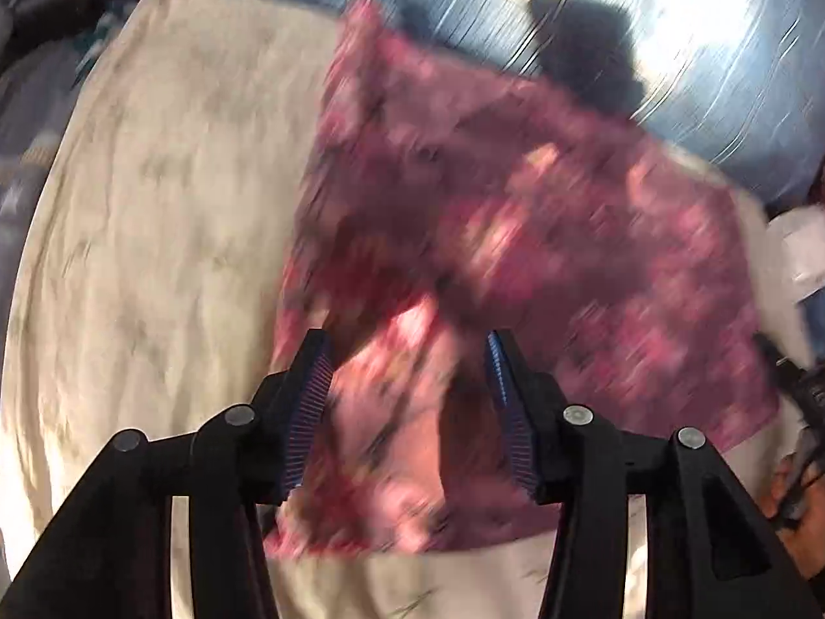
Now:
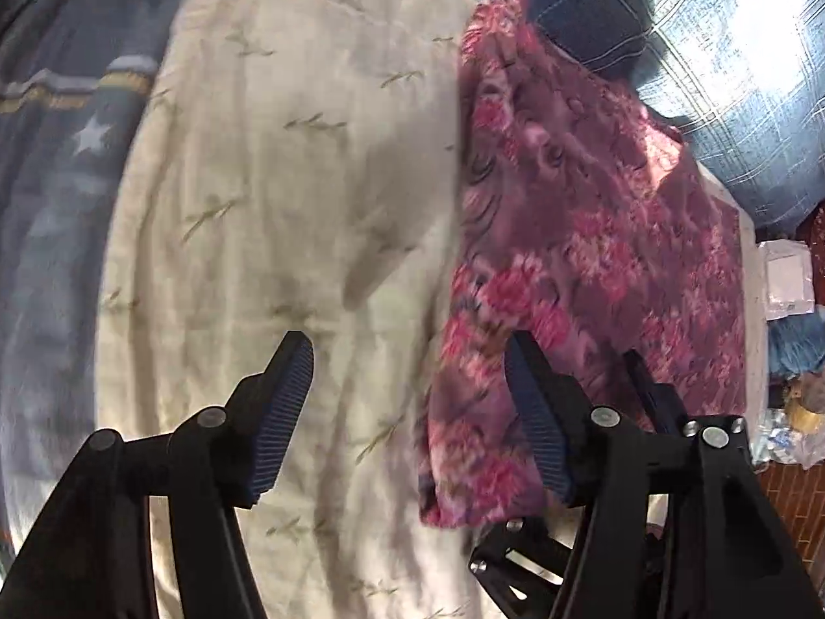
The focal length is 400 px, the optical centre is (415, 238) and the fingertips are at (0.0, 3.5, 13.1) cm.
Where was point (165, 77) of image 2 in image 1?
[60, 151]
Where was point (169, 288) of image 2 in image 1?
[51, 312]
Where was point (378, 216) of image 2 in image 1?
[214, 240]
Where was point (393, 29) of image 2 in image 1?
[254, 75]
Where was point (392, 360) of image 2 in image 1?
[225, 371]
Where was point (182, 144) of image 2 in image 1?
[66, 200]
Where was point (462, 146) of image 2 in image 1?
[314, 163]
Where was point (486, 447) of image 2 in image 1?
[338, 463]
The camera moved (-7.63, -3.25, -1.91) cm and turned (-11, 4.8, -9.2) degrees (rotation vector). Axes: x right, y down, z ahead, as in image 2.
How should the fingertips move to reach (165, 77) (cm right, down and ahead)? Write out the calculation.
In image 1: (60, 151)
Lens distortion: too large to triangulate
Estimated depth ~ 12.7 cm
Right of the camera ~ -10.0 cm
Down from the camera ~ -6.4 cm
Offset = (right, down, depth) - fingertips = (-10.0, -6.4, 12.7) - (0.0, 3.5, 13.1) = (-10.0, -9.9, -0.4) cm
Would closing now pinch that exact spot? no
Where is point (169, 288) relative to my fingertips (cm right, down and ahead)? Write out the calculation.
In image 1: (51, 312)
Lens distortion: too large to triangulate
Estimated depth ~ 11.7 cm
Right of the camera ~ -8.4 cm
Down from the camera ~ 1.7 cm
Offset = (right, down, depth) - fingertips = (-8.4, 1.7, 11.7) - (0.0, 3.5, 13.1) = (-8.4, -1.8, -1.4) cm
Would closing now pinch that exact spot? no
